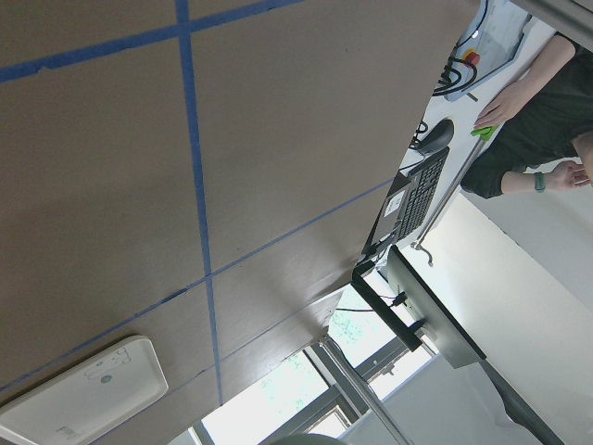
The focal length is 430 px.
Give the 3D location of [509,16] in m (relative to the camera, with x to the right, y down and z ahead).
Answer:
(0.394, -0.385, 0.793)

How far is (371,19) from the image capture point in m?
0.451

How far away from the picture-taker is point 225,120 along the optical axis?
0.426 m

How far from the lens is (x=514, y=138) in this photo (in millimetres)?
1388

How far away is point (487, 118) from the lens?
1.160m

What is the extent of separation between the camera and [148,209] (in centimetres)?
45.2

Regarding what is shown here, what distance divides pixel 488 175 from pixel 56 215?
135.2cm

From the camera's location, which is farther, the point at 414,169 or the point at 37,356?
the point at 414,169

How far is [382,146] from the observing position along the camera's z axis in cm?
68.2

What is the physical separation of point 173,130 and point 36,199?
12.8 centimetres

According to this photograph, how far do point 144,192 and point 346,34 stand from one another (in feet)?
0.857

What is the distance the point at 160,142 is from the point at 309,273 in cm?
55.3

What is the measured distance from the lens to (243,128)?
45.0 centimetres

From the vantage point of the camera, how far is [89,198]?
1.284ft

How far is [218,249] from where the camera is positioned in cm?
60.1

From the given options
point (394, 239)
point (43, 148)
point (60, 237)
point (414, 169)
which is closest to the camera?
point (43, 148)

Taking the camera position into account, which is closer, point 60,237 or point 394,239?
point 60,237

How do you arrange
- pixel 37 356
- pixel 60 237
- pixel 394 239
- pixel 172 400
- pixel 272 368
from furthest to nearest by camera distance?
pixel 394 239 > pixel 272 368 > pixel 172 400 > pixel 37 356 > pixel 60 237

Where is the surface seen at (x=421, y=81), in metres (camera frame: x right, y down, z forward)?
(0.176, -0.203, 0.608)

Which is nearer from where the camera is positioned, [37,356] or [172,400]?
[37,356]

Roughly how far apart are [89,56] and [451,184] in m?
1.359

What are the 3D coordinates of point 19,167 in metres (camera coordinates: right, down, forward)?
(-0.211, -0.044, 0.328)

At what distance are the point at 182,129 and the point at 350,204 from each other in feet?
1.406
